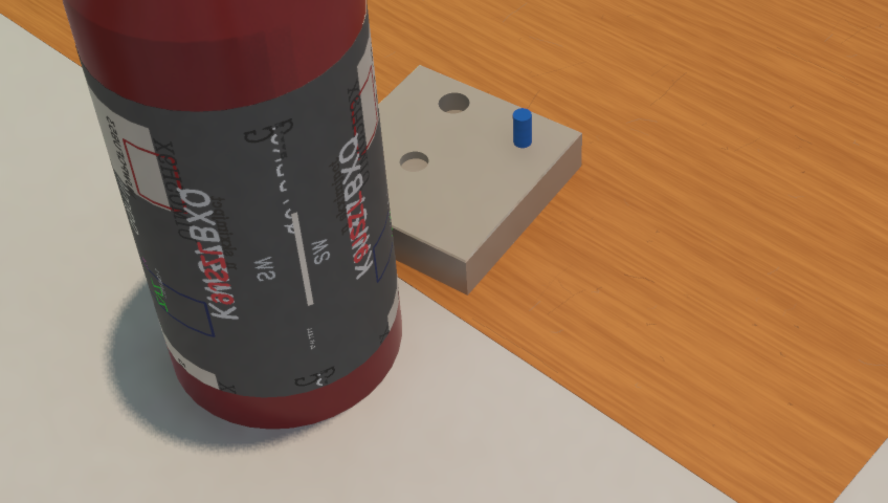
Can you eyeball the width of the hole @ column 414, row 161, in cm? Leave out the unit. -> 0.9
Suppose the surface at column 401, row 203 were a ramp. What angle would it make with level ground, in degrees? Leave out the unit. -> 0
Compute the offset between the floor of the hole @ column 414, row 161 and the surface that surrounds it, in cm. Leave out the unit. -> 0.3
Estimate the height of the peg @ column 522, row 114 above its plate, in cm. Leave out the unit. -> 1.2
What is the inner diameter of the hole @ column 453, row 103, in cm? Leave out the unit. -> 1.0
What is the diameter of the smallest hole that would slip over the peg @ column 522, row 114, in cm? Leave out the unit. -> 0.6
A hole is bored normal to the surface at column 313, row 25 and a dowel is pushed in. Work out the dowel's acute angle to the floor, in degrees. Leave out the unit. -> 0
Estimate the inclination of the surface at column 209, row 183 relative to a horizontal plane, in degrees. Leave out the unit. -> 90
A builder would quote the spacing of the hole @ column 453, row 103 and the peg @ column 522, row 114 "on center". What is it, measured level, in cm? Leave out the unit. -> 2.9
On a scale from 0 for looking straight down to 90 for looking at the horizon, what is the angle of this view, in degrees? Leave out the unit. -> 43
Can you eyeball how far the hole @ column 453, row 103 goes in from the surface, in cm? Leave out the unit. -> 0.8
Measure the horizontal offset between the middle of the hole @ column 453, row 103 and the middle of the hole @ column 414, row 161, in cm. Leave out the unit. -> 3.0
